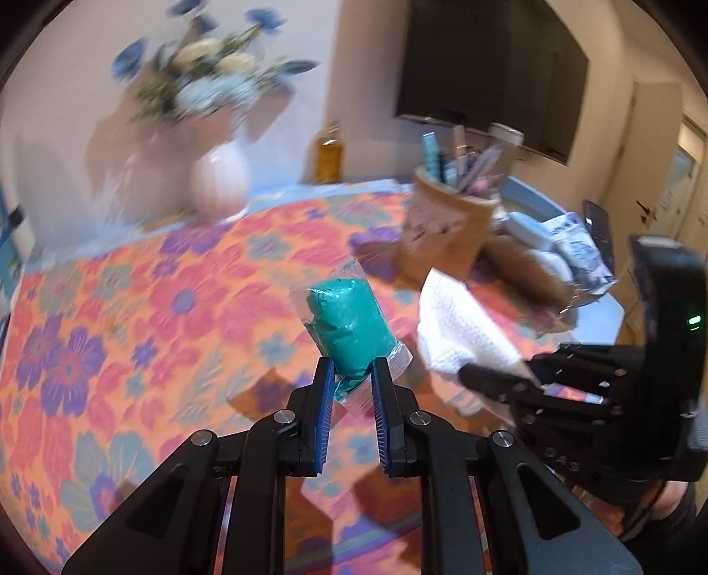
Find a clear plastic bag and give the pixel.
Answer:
[349,320]

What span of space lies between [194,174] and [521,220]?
1.433 feet

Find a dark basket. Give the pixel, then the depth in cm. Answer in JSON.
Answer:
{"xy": [525, 271], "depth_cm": 27.8}

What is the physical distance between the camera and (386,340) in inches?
5.22

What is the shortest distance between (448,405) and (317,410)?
15.8cm

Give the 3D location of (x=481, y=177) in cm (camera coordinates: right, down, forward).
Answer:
(12.6, -11.4, 22.4)

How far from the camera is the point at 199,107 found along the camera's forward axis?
0.23 meters

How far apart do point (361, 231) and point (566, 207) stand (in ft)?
5.64

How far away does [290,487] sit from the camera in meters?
0.14

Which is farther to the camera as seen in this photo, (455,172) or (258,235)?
(258,235)

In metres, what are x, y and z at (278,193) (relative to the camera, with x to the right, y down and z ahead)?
(-0.132, -0.186, 0.459)

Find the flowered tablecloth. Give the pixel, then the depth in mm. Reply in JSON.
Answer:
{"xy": [132, 319], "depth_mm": 219}

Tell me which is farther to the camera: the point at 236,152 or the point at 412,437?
the point at 236,152

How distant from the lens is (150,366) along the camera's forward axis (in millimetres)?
188

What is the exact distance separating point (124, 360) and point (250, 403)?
0.455 feet

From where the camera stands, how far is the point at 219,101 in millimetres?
237

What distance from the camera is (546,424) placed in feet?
0.30

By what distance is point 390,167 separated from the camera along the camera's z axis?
58.2 cm

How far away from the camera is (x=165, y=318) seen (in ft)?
0.75

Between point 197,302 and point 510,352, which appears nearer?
point 510,352

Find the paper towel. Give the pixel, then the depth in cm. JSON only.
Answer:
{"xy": [459, 323], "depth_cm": 17.3}
